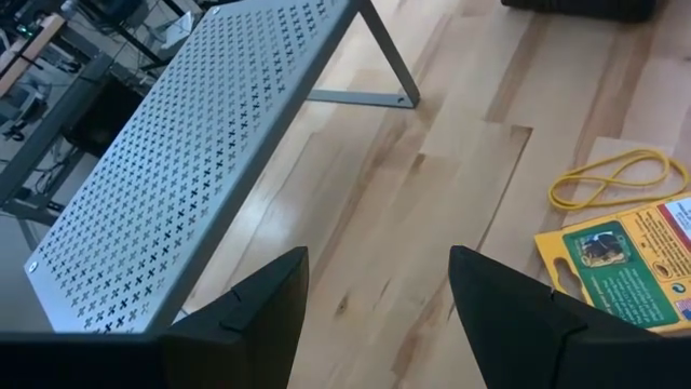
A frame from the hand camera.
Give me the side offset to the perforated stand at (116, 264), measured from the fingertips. 0.171m left
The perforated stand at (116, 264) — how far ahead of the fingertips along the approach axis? ~0.111m
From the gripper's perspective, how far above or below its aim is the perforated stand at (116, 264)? 0.069m down
